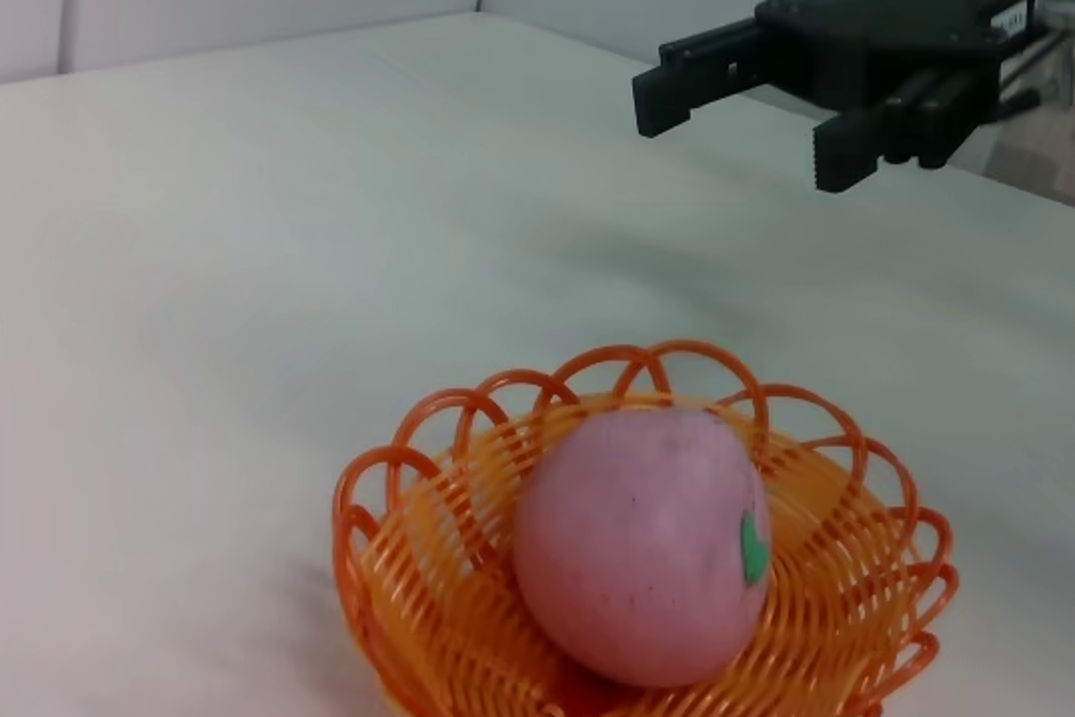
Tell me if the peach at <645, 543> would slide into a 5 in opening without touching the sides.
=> Yes.
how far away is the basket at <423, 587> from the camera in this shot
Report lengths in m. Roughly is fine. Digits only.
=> 0.27
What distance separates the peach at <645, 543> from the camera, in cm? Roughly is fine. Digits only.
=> 25
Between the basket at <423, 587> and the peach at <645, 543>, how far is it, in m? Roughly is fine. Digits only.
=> 0.05
